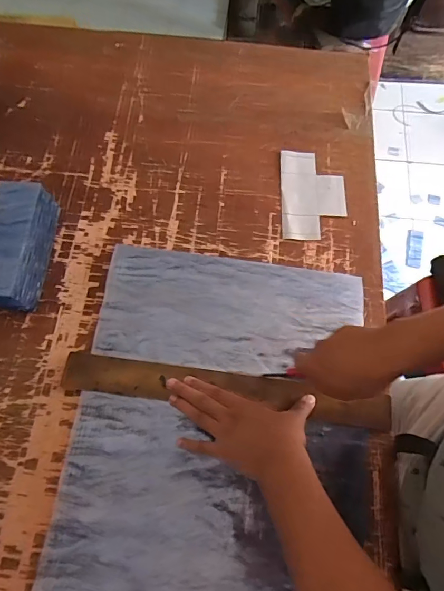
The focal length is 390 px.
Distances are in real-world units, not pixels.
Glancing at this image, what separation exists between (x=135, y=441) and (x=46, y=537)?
0.468 feet

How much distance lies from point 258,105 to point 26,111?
1.366 ft

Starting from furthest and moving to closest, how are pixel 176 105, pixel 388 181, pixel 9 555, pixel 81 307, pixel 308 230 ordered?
pixel 388 181
pixel 176 105
pixel 308 230
pixel 81 307
pixel 9 555

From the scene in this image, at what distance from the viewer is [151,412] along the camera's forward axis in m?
0.516

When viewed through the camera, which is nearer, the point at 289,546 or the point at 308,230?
the point at 289,546

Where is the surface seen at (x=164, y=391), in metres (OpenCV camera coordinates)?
(-0.076, 0.127, 0.519)

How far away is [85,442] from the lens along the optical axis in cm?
49.6

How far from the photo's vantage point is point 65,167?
0.656m

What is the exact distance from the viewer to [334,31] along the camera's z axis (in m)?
1.284

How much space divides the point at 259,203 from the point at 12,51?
22.45 inches

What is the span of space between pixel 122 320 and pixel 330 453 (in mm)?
338

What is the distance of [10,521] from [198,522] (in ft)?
0.738

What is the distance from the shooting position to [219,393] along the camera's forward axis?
500 mm

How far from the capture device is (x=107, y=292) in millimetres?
570

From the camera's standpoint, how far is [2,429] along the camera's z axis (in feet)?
1.656

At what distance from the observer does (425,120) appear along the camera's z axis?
191.5cm

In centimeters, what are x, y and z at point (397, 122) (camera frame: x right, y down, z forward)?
(86.2, -84.9, 192.2)

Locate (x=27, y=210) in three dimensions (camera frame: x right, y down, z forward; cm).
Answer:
(-27.4, -11.9, 55.1)

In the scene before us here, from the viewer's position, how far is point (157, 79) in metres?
0.725

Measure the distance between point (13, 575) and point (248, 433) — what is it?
1.032ft

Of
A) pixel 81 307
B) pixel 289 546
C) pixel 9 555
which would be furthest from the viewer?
pixel 81 307

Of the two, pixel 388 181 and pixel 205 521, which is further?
pixel 388 181

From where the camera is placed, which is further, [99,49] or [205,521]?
[99,49]
